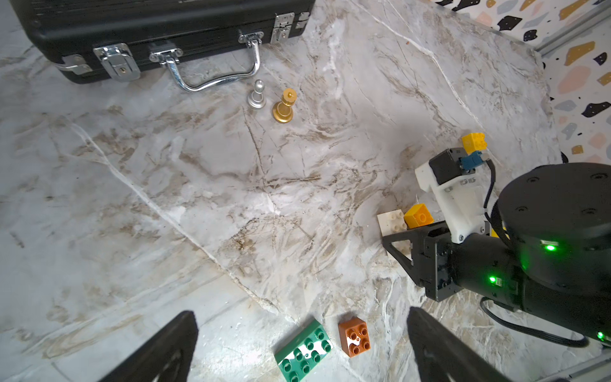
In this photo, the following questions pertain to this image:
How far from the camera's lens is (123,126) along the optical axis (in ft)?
0.794

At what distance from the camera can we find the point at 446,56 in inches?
17.75

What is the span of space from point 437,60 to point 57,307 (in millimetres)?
668

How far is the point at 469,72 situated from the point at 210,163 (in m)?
0.562

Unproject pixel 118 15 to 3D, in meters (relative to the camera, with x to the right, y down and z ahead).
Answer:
(-0.168, -0.158, 0.198)

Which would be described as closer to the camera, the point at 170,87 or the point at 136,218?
the point at 136,218

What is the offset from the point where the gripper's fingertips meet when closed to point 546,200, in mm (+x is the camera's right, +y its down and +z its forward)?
(156, -50, 42)

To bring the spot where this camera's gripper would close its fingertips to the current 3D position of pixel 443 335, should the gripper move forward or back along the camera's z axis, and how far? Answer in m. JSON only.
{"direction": "back", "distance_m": 0.022}

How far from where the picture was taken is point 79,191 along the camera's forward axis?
221 mm

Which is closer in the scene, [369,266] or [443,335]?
[443,335]

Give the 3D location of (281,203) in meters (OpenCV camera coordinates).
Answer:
(-0.027, 0.006, 0.287)

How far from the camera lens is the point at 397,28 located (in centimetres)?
41.4

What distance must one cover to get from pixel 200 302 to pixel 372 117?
353 millimetres

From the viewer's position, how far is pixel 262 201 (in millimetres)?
279

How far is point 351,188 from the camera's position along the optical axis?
32.6 cm

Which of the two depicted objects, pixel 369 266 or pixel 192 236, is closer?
pixel 192 236

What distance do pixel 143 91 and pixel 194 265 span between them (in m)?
0.201

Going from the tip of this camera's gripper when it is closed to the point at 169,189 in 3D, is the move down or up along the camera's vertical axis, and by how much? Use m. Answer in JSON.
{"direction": "up", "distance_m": 0.060}

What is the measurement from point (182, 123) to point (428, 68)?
1.503ft

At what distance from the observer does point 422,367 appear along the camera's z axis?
83 mm

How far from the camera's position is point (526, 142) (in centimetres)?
49.7

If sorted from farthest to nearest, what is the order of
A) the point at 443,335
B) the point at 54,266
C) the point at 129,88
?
the point at 129,88 > the point at 54,266 > the point at 443,335

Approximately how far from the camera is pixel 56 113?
0.224 m

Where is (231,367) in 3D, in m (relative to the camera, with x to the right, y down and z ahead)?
(-0.079, 0.178, 0.241)

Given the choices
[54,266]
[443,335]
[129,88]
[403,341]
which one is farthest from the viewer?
[403,341]

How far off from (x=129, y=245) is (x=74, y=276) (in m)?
0.050

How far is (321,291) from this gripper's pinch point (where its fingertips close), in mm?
205
